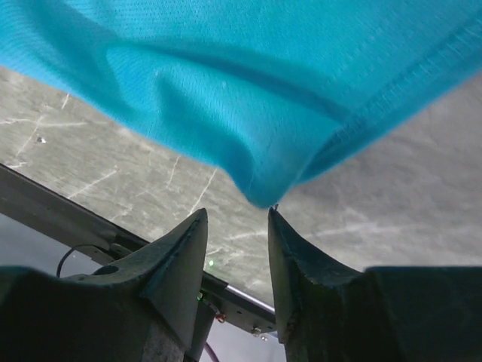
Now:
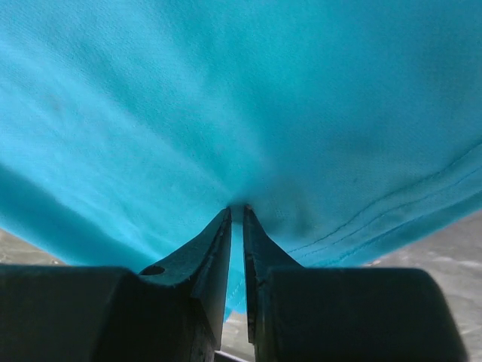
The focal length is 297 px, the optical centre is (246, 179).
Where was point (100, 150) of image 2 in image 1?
out of view
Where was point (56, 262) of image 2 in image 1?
[43, 143]
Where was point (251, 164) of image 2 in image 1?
out of view
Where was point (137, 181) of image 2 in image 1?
out of view
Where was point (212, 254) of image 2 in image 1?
on the gripper
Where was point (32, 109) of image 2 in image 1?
out of view
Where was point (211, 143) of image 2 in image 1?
out of view
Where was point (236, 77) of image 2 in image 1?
out of view
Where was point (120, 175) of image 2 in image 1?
out of view
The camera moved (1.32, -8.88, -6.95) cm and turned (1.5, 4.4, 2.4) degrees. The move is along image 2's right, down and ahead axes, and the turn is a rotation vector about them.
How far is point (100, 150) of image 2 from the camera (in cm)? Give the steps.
Same point in image 1: out of view, so can't triangulate
Estimated depth ≈ 13.8 cm
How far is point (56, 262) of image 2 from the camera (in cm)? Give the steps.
Same point in image 1: (43, 143)
Lens distortion: small
With the camera's turn undone = (43, 143) rotated by (-1.5, -4.4, -2.4) degrees = (7, 158)
Disparity in y = 158 − 262 = -104 px
Pixels from centre = 158 − 179 = -21 px
Depth = (focal length × move down − pixels from centre × move ahead) ÷ disparity = (297 × (-8.88) − (-21) × (-6.95)) ÷ (-104) = (-2637.36 − 145.95) ÷ (-104) = -2783.31 ÷ (-104) = 26.8 cm
